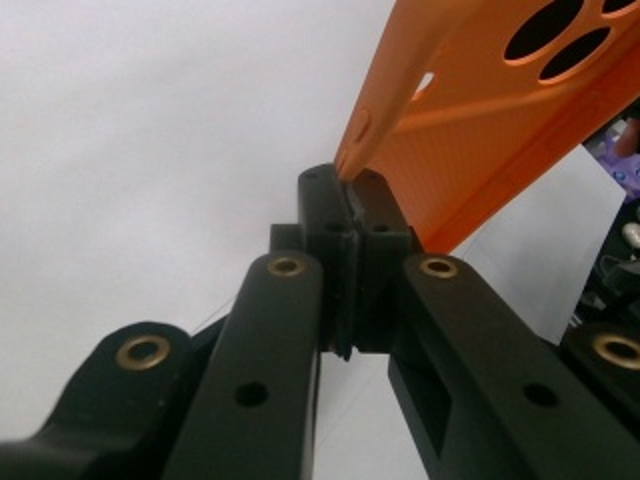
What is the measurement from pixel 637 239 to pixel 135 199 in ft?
3.10

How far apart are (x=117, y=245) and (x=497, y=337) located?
0.694 feet

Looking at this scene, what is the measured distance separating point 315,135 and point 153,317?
6.93 inches

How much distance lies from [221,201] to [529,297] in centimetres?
26.3

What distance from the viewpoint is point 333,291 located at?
0.09 meters

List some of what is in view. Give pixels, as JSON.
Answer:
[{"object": "orange phone case", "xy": [493, 111]}]

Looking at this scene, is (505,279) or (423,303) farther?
(505,279)

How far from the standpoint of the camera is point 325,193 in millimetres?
106

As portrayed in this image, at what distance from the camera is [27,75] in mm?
240

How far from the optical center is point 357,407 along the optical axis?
0.26 meters

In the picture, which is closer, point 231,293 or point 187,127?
point 231,293

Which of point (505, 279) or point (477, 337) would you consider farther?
point (505, 279)

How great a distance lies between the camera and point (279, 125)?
12.23 inches

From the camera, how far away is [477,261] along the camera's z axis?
0.35 m

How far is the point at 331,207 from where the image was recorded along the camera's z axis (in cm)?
9.9

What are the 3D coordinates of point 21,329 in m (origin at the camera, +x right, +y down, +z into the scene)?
(-0.136, 0.041, 0.193)

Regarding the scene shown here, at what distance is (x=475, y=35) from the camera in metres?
0.10

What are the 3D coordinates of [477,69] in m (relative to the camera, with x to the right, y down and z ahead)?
(0.039, -0.043, 0.109)
